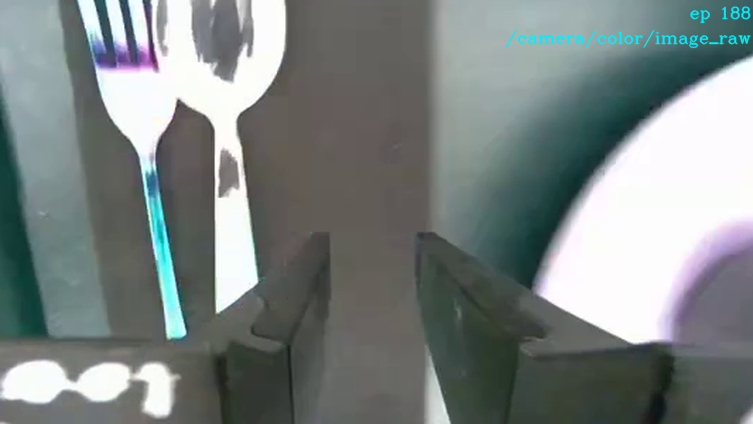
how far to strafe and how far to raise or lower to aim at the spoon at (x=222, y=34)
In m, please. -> Left: 0.046 meters; up: 0.048 meters
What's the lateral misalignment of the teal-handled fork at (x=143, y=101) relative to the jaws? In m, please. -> Left: 0.070 meters
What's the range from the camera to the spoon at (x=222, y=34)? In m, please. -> 0.142 meters
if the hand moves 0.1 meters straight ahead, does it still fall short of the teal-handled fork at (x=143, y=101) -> No
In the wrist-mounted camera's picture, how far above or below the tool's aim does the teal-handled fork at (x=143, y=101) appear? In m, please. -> Up: 0.028 meters
